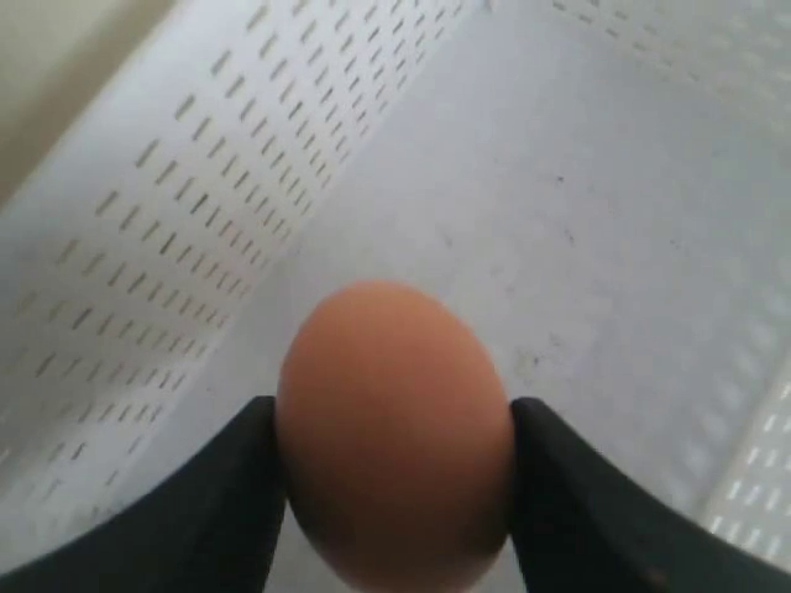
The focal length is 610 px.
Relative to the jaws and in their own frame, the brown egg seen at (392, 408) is 0.2 cm left, 2.2 cm up and 2.2 cm back.
